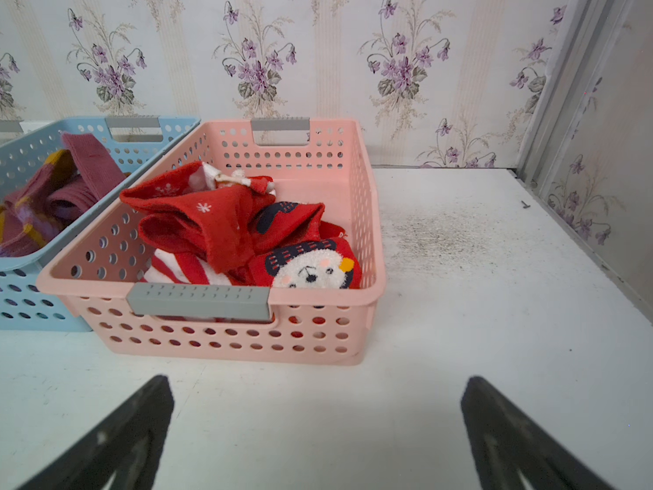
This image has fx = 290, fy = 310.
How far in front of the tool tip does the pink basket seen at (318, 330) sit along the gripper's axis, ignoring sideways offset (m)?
approximately 0.07 m
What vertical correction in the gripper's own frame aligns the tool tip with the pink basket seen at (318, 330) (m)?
0.05 m down
